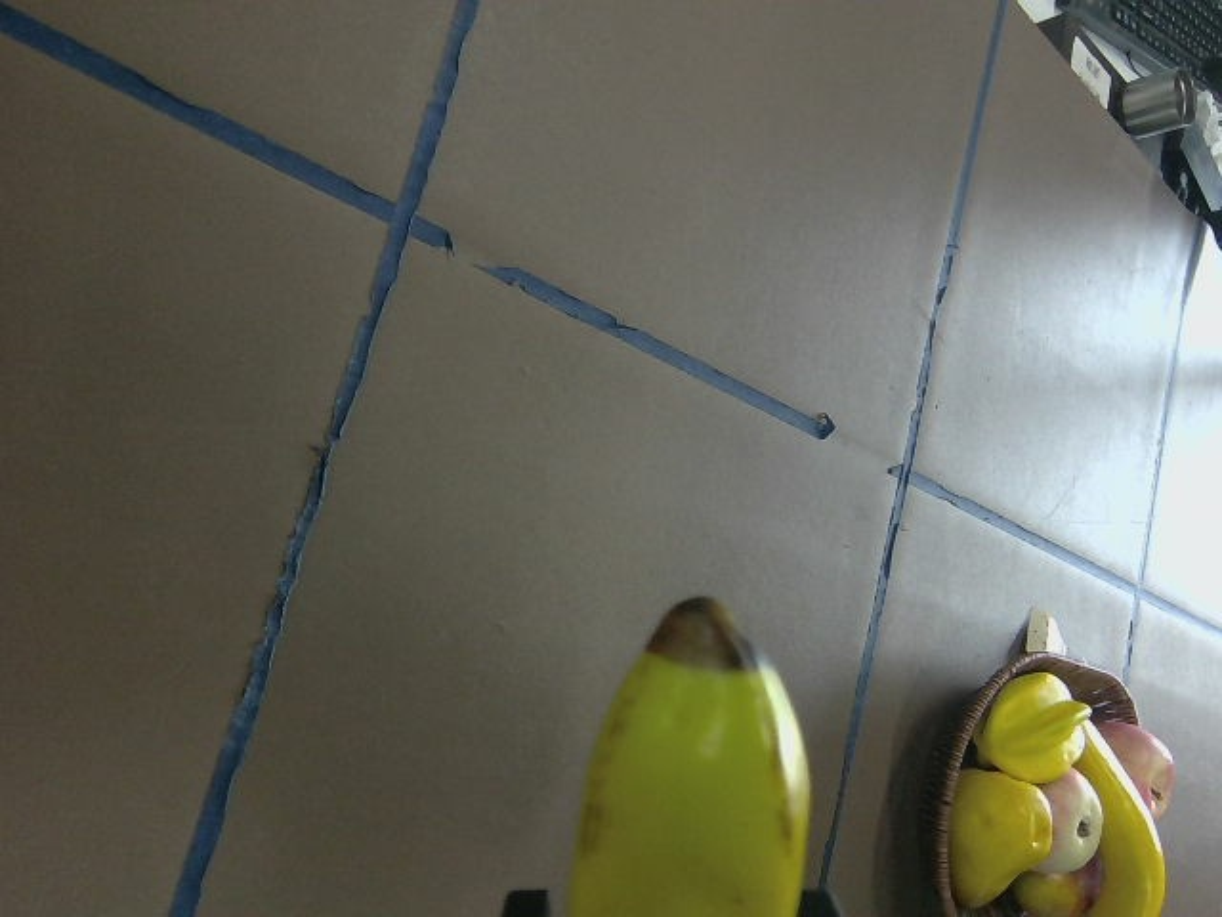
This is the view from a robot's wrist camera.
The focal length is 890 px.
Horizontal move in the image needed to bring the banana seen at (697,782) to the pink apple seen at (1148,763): right.
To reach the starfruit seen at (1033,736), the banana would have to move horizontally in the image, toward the right.
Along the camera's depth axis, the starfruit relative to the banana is farther.
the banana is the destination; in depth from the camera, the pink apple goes closer
